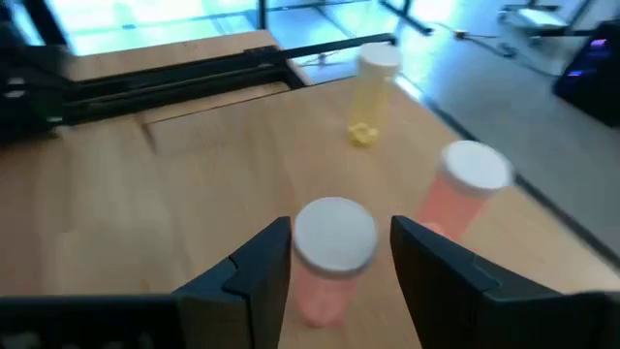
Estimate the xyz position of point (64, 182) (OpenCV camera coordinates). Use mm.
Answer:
(-282, 9, 347)

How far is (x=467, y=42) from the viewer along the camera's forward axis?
2.664 meters

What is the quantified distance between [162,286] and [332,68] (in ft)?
6.887

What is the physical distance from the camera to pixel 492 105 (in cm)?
206.5

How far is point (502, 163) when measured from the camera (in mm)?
122

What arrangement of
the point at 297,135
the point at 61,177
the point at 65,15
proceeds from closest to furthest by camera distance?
the point at 297,135
the point at 61,177
the point at 65,15

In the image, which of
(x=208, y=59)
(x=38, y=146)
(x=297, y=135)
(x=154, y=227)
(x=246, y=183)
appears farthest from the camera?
(x=208, y=59)

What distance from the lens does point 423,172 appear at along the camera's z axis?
20.5cm

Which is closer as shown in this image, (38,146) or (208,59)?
(38,146)

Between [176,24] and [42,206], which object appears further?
[176,24]

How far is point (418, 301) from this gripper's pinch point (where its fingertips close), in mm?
34

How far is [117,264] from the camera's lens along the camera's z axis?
29.2 cm

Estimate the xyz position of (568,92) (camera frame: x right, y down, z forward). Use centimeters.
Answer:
(175.3, -57.0, 216.1)

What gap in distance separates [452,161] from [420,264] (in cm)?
5.5

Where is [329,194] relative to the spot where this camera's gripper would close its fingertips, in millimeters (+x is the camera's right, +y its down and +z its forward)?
(-3, -7, 76)

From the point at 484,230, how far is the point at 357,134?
96mm

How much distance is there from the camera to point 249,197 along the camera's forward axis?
177 mm

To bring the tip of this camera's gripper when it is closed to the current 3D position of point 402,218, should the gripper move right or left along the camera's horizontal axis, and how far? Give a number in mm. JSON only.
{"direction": "right", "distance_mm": 18}

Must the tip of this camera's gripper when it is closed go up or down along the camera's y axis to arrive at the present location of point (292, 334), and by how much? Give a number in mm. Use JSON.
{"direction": "down", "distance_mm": 49}

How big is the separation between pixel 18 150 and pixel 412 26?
9.787 feet

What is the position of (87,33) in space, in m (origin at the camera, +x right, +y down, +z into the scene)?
(-1.711, -1.052, 2.316)

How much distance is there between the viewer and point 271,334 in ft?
0.253

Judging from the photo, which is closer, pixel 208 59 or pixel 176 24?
pixel 208 59

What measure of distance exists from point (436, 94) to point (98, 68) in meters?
1.998

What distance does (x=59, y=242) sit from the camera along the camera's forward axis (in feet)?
0.984

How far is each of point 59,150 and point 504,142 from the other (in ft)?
6.627

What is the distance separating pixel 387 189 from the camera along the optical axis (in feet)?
0.627
